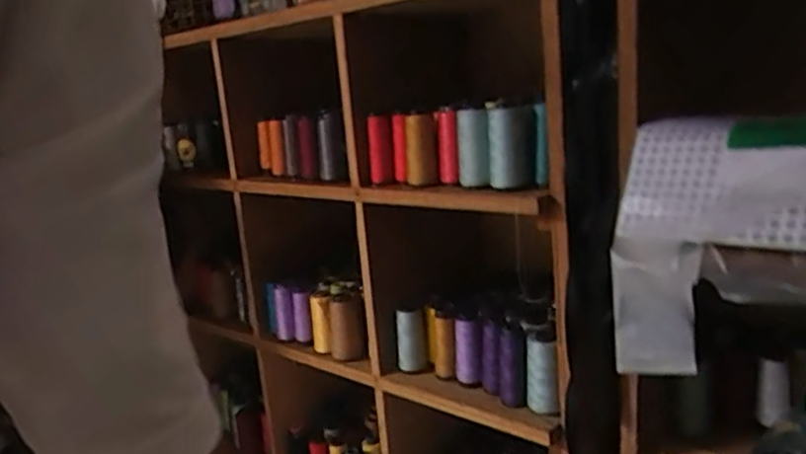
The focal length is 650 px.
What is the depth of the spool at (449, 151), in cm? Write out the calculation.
Endpoints: (446, 108), (449, 184)
Physical span ~ 10.8 cm
Apparent span = sqrt((449 - 446)**2 + (184 - 108)**2) = 76 px
Depth = focal length * physical span / apparent span = 650 * 10.8 / 76 = 92.4 cm
